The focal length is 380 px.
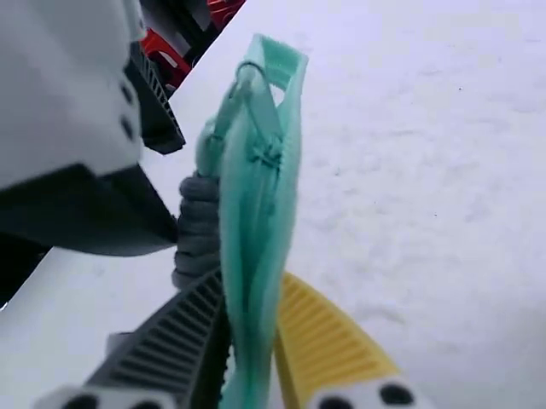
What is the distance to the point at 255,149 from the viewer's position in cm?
10.7

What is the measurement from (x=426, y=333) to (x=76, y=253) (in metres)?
0.347

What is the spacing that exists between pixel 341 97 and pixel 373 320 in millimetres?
198

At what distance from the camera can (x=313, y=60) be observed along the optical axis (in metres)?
0.386

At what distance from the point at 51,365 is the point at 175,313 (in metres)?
0.295

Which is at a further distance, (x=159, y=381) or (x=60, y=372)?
(x=60, y=372)

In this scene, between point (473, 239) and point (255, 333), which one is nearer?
point (255, 333)

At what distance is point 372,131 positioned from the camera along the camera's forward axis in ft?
0.970

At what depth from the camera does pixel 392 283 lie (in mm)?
223

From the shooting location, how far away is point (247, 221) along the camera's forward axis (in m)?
0.106

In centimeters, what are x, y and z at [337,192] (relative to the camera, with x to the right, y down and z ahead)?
(4.6, -0.9, 27.9)

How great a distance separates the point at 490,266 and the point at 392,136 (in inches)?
4.65

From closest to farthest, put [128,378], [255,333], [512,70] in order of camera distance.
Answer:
1. [128,378]
2. [255,333]
3. [512,70]

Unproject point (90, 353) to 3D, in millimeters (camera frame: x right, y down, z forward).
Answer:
(-147, 119, 311)

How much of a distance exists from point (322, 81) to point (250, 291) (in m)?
0.293

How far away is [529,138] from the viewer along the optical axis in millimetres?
231

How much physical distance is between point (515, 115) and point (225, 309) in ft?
0.757

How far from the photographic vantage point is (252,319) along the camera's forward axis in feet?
0.352

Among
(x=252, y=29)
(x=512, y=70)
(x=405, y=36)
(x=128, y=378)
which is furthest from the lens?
(x=252, y=29)

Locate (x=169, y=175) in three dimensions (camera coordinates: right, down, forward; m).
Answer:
(-0.108, -0.031, 0.397)

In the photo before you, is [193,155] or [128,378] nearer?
[128,378]

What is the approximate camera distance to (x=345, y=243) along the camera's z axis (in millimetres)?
252

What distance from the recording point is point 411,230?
0.772ft
